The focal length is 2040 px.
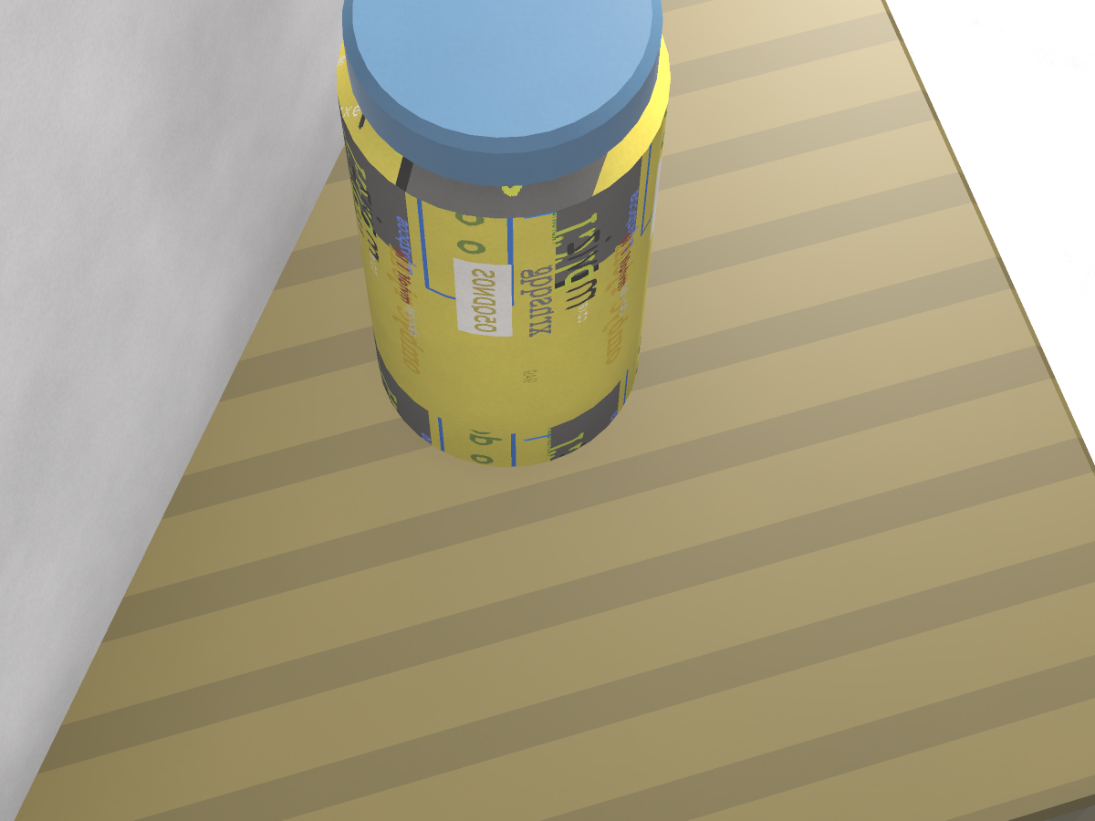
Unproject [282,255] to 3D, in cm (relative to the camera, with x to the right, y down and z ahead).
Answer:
(-6.4, -3.8, 49.5)

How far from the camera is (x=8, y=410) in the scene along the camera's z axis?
365 mm

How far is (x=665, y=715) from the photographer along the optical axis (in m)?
0.453

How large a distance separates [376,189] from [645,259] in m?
0.068

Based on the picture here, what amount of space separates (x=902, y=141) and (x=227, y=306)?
176mm

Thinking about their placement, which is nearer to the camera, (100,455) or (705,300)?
(100,455)

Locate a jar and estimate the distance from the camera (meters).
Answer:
(505, 211), 0.367 meters

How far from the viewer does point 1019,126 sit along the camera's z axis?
148.9 cm

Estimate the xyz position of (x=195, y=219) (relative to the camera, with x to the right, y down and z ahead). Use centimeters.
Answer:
(-7.4, -4.0, 42.6)

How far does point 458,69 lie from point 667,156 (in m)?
0.164

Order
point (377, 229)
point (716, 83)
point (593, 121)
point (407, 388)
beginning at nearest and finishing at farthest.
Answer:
point (593, 121) → point (377, 229) → point (407, 388) → point (716, 83)

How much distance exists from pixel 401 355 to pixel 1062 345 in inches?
41.31

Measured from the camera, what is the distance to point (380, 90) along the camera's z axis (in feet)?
1.164

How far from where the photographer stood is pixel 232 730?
451mm

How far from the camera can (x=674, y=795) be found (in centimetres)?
44.5

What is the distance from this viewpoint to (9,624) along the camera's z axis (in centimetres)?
40.0

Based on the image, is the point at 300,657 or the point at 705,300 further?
the point at 705,300

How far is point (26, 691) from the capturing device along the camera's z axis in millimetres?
422
